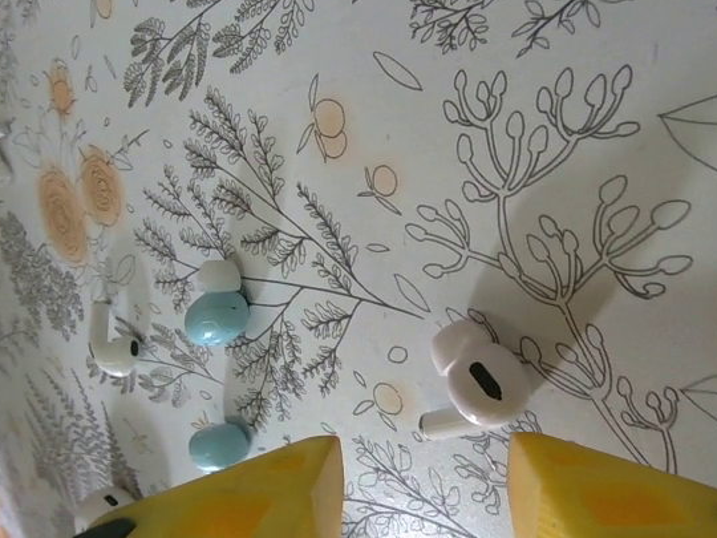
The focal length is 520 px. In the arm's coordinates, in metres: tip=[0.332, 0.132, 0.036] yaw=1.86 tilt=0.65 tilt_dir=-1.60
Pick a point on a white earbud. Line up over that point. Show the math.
White earbud: at (477, 381)
Spot straight below the gripper: (458, 429)
Error right in the picture ≈ 0.003 m
Error up in the picture ≈ 0.011 m
Picture right, in the arm's axes = (cos(yaw), sin(yaw)) = (cos(1.86), sin(1.86)) = (-0.285, 0.958)
Picture up, in the arm's axes = (-sin(yaw), cos(yaw)) = (-0.958, -0.285)
Move = error right · picture right + error up · picture up = 0.003 · (-0.285, 0.958) + 0.011 · (-0.958, -0.285) = (-0.011, 0.000) m
Goal = tip + move = (0.332, 0.132) + (-0.011, 0.000) = (0.321, 0.132) m
Length of the move = √((-0.011)² + 0.000²) = 0.011 m
Lined up to begin with (within 0.02 m)? 0.011 < 0.02, so yes
